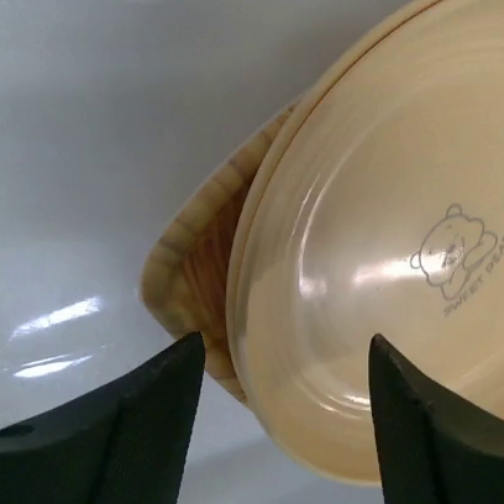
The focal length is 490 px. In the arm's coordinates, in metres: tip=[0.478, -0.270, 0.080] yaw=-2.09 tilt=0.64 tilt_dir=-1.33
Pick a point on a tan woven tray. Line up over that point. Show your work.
Tan woven tray: pixel (194, 272)
Where the gripper would land: (261, 317)
Error right in the image ≈ -0.020 m
Error up in the image ≈ 0.021 m
Image right, in the arm's axes = (cos(yaw), sin(yaw)) = (cos(-2.09), sin(-2.09)) = (-0.496, -0.868)
Image up, in the arm's axes = (-sin(yaw), cos(yaw)) = (0.868, -0.496)
Move = error right × image right + error up × image up = -0.020 × (-0.496, -0.868) + 0.021 × (0.868, -0.496) = (0.028, 0.007) m
Target = tip + move = (0.478, -0.270) + (0.028, 0.007) = (0.506, -0.263) m
Length of the move = √(0.028² + 0.007²) = 0.029 m
Lined up to begin with (within 0.02 m)? 0.029 ≥ 0.02, so no
